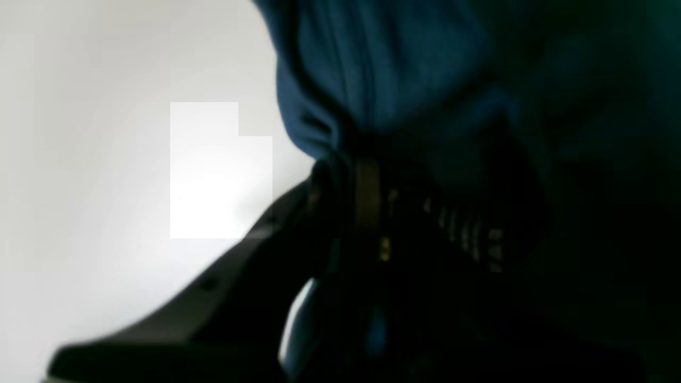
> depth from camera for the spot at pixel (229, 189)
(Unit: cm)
12.1 cm.
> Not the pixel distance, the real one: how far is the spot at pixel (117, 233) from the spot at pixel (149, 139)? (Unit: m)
0.046 m.
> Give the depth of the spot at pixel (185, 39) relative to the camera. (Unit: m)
0.108 m.
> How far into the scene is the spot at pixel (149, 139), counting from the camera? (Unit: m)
0.117 m.
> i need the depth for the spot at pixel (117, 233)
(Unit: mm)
127 mm.
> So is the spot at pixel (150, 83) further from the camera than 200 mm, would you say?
No.
